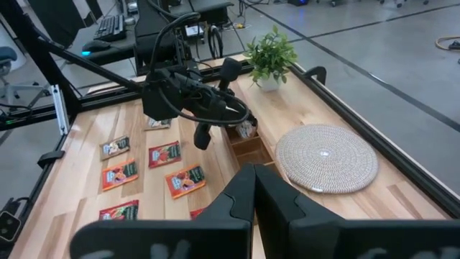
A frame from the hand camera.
Is the round white woven disc left or right of the robot hand?
Right.
i need the depth for the round white woven disc
47.2cm.
